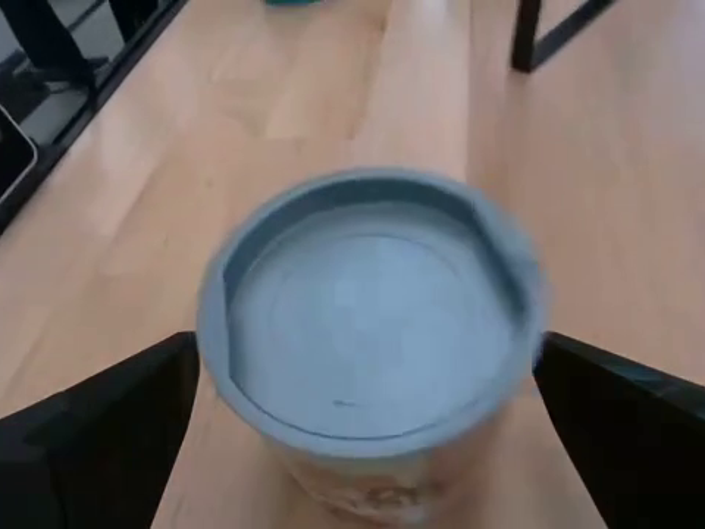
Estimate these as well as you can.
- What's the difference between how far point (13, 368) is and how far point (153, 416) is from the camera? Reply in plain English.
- The additional distance from the camera to point (13, 368), beyond point (153, 416), is 2.7 in.
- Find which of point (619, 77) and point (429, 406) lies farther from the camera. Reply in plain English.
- Of point (619, 77) and point (429, 406), the camera is farther from point (619, 77).
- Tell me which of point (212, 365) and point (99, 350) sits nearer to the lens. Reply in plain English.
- When point (212, 365) and point (99, 350) are compared by distance to the camera, the closer is point (212, 365).
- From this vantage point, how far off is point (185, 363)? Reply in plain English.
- In this image, the depth of point (185, 363) is roughly 3.8 in.
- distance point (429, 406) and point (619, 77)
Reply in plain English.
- Measured point to point, point (429, 406) and point (619, 77) are 8.1 in apart.
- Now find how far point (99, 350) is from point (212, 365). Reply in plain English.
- distance from point (212, 365) to point (99, 350) is roughly 3.7 in
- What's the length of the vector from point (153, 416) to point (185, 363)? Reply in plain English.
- The direct distance between point (153, 416) and point (185, 363) works out to 0.6 in.
